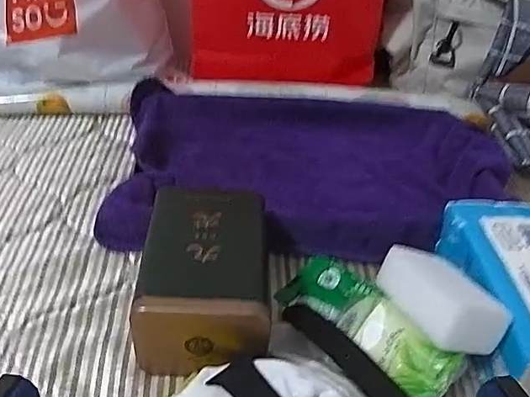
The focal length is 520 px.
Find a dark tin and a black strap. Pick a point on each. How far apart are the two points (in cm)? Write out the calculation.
Dark tin: at (204, 279), depth ~ 30.2 cm
Black strap: at (352, 363), depth ~ 29.8 cm
Difference across the image ~ 10.1 cm
Depth difference = 30.2 - 29.8 = 0.4 cm
Straight-line distance = sqrt(difference across the image**2 + depth difference**2) = sqrt(10.1**2 + 0.4**2) = 10.1 cm
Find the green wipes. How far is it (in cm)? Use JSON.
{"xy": [394, 330], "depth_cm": 31.6}
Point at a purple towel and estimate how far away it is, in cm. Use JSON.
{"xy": [310, 161], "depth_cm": 51.8}
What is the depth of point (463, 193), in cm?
47.9
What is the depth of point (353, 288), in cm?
37.3
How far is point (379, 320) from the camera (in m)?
0.32
